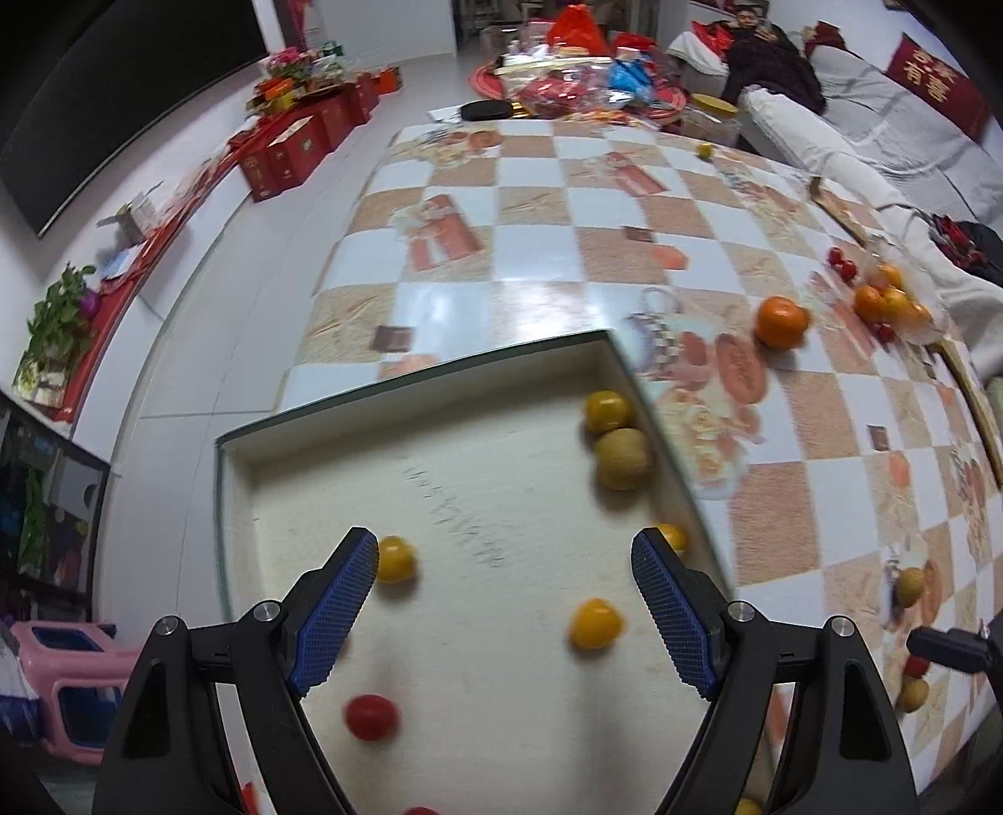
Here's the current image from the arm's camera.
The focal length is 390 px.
* **the dark yellow fruit at 607,410 real width:** 2 cm.
* **farther object (the red tomato | the shallow pale tray):** The shallow pale tray.
* **far object the orange vs the brownish kiwi-like fruit at 623,458:** The orange.
